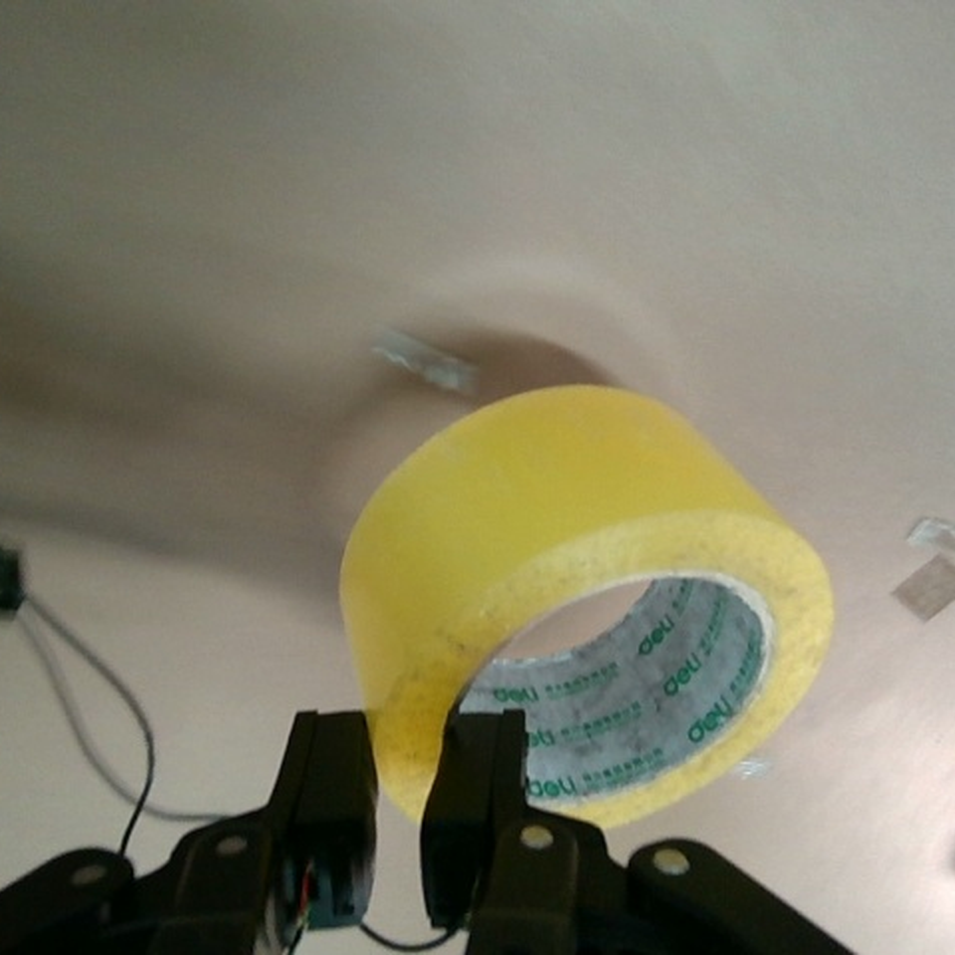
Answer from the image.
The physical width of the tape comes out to 4 in.
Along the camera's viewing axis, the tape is 5 in out.
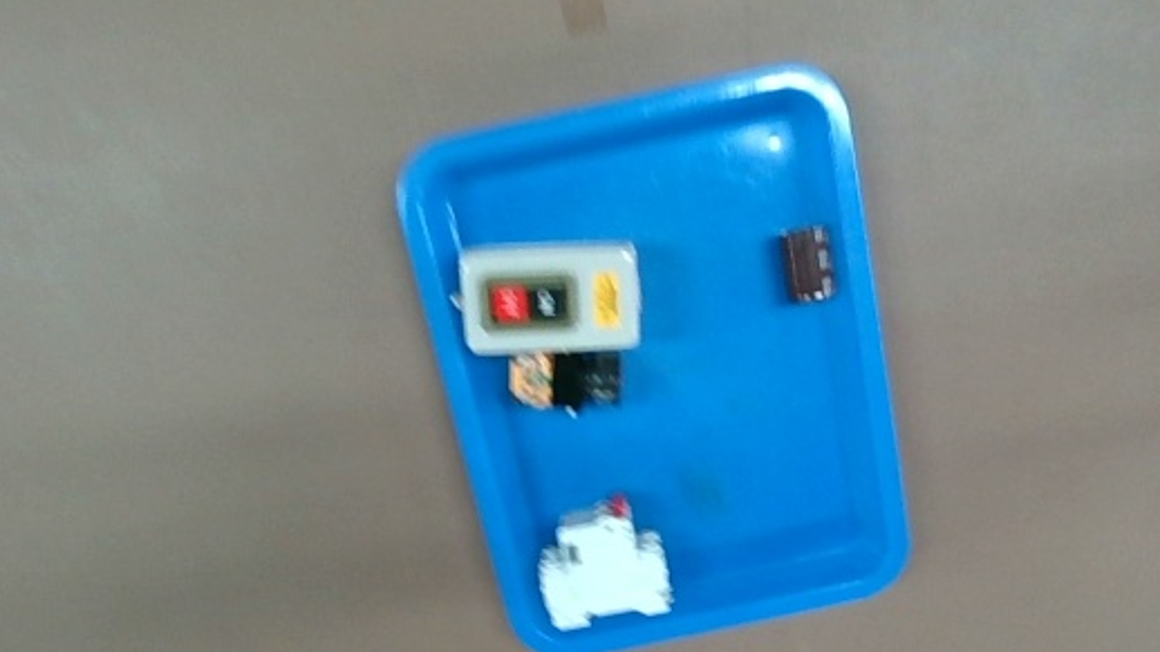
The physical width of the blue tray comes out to 10 in.
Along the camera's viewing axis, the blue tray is 22 in out.
